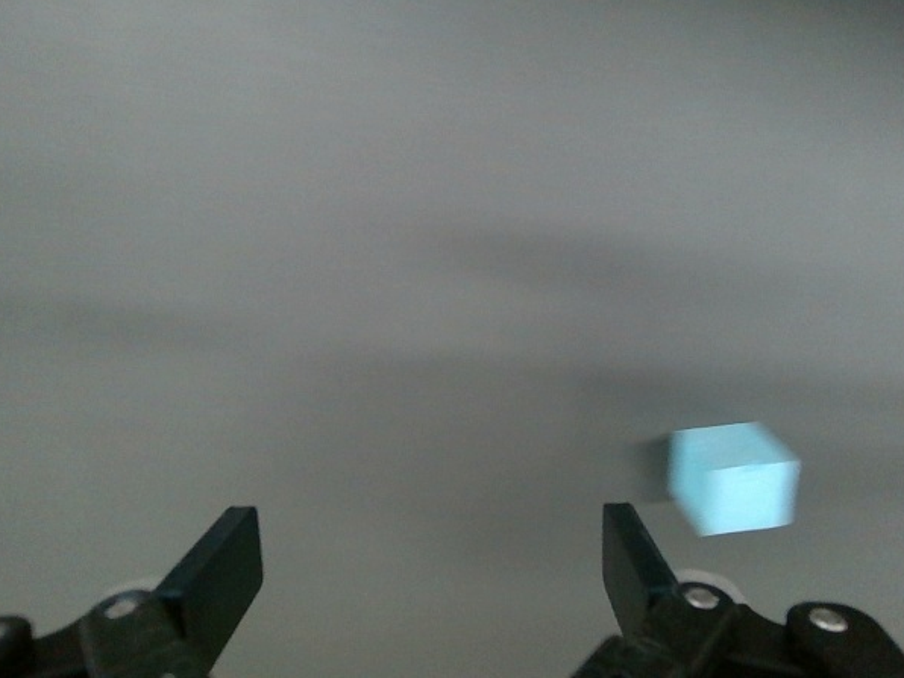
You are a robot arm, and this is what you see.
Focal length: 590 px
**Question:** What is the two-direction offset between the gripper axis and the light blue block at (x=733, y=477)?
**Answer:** 20.7 centimeters to the right; 7.9 centimeters down

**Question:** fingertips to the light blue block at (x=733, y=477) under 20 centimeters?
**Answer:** No

